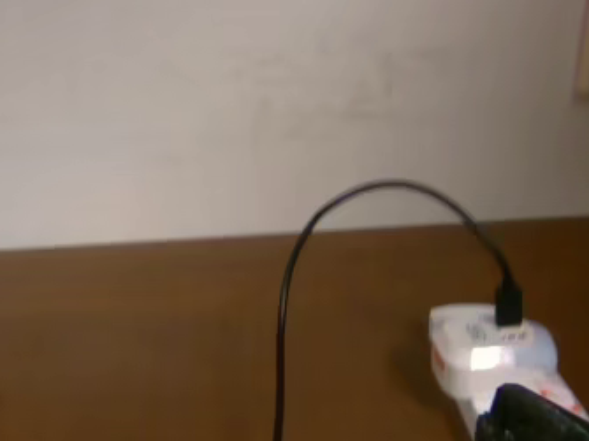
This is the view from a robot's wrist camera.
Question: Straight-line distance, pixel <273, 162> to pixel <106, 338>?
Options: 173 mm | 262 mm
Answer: 262 mm

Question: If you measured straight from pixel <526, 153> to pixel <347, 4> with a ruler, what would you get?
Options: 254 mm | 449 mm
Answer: 254 mm

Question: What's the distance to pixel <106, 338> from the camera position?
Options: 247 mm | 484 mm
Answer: 484 mm

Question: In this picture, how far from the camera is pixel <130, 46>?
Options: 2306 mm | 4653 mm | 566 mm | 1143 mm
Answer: 566 mm

